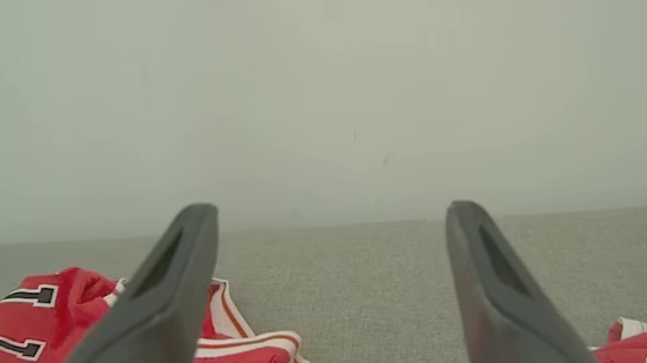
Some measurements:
Judging by eye, the spot at pixel (x=366, y=85) is 62.1cm from the camera.
Of the spot at pixel (x=265, y=320) and the spot at pixel (x=633, y=40), the one in front from the camera's view is the spot at pixel (x=265, y=320).
The picture puts the spot at pixel (x=205, y=111) at a depth of 66.7cm.
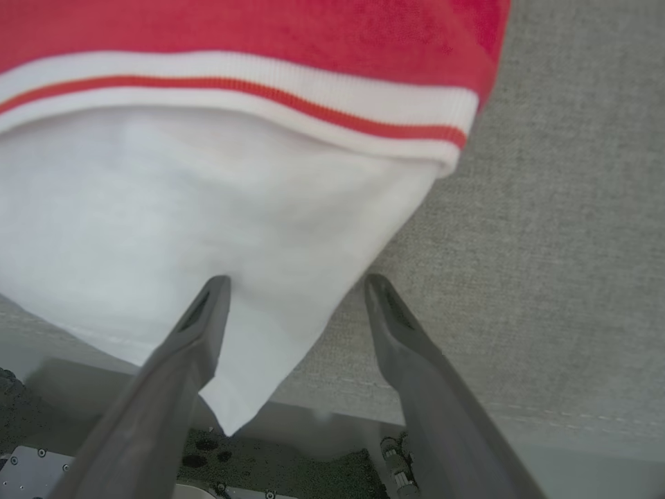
Judging by eye, the spot at pixel (x=472, y=196) is 10.2cm from the camera.
The picture puts the spot at pixel (x=492, y=122) at a depth of 9.6cm.
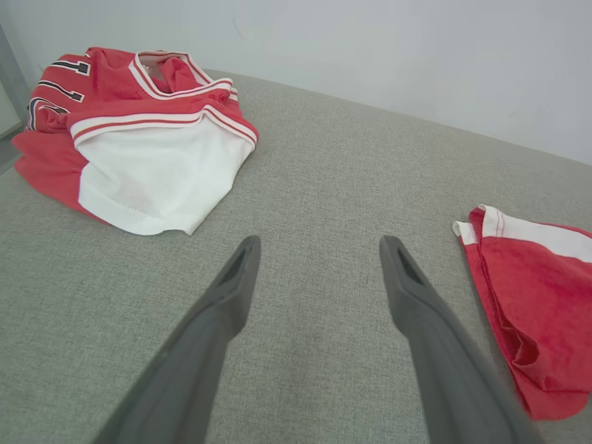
Judging by eye, the spot at pixel (x=27, y=145) is 26.1cm from the camera.
The picture puts the spot at pixel (x=256, y=48) at a depth of 57.2cm.
